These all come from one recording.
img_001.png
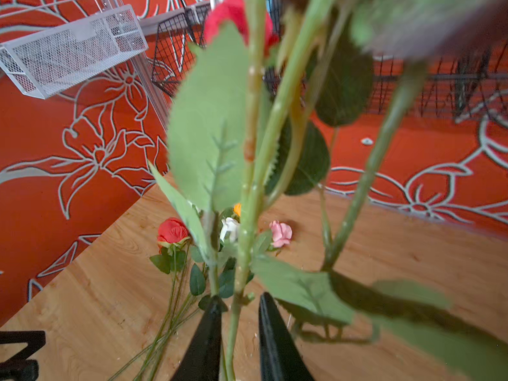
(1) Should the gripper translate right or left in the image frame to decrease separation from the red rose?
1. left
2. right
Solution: 1
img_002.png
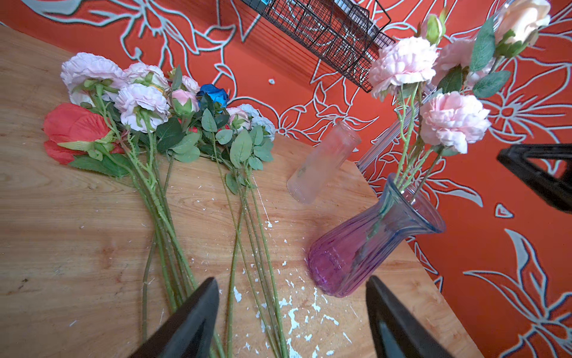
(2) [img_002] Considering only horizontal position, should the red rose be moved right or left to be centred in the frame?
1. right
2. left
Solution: 1
